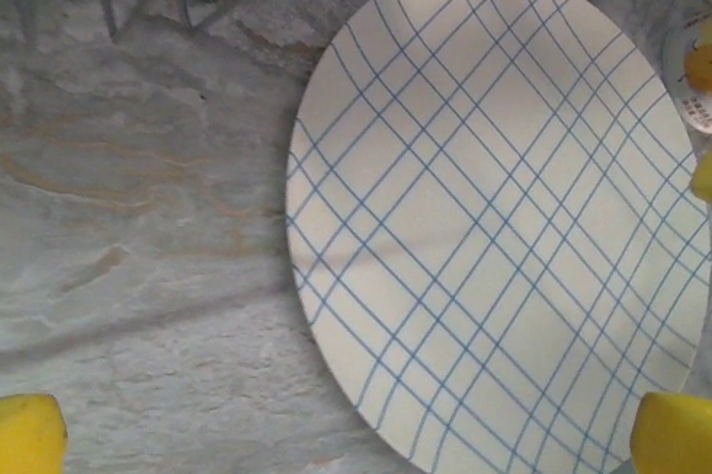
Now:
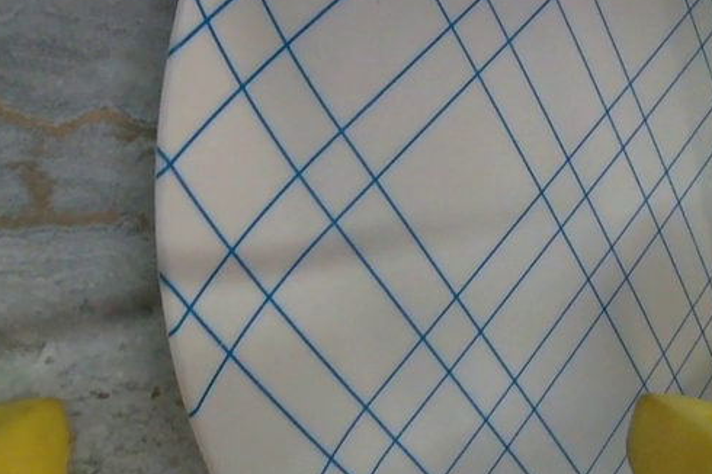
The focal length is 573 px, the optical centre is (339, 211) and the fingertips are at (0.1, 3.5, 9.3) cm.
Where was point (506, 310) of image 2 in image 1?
[467, 286]
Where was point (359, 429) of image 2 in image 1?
[392, 347]
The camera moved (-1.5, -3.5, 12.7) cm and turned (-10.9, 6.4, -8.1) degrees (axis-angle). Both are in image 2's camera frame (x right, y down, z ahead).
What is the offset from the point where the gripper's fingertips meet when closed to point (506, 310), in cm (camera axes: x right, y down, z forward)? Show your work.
Same point in image 1: (467, 286)
Lens distortion: small
Corrected for the turn = (467, 286) rotated by (10.9, -6.4, 8.1) degrees = (396, 189)
Shift in y = 189 − 310 = -121 px
Pixels from centre = 189 − 211 = -22 px
Depth = (focal length × move down − pixels from centre × move ahead) / shift = (573 × (-3.5) − (-22) × 12.7) / (-121) = (-2005.5 − (-279.4)) / (-121) = -1726.1 / (-121) = 14.3 cm
Right of the camera = (x − centre x) × depth / focal length = (506 − 339) × 14.3 / 573 = 4.2 cm
Down from the camera = (y − centre y) × depth / focal length = (310 − 211) × 14.3 / 573 = 2.5 cm
Offset = (right, down, depth) − fingertips = (4.2, 2.5, 14.3) − (0.1, 3.5, 9.3) = (4.1, -1.0, 5.0) cm
Between the fingers? no
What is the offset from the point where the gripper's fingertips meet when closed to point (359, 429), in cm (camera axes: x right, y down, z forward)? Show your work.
Same point in image 1: (392, 347)
Lens distortion: small
Corrected for the turn = (392, 347) rotated by (10.9, -6.4, 8.1) degrees = (316, 237)
Shift in y = 237 − 429 = -192 px
Pixels from centre = 237 − 211 = 26 px
Depth = (focal length × move down − pixels from centre × move ahead) / shift = (573 × (-3.5) − 26 × 12.7) / (-192) = (-2005.5 − 330.2) / (-192) = -2335.7 / (-192) = 12.2 cm
Right of the camera = (x − centre x) × depth / focal length = (359 − 339) × 12.2 / 573 = 0.4 cm
Down from the camera = (y − centre y) × depth / focal length = (429 − 211) × 12.2 / 573 = 4.6 cm
Offset = (right, down, depth) − fingertips = (0.4, 4.6, 12.2) − (0.1, 3.5, 9.3) = (0.3, 1.1, 2.9) cm
Between the fingers? no
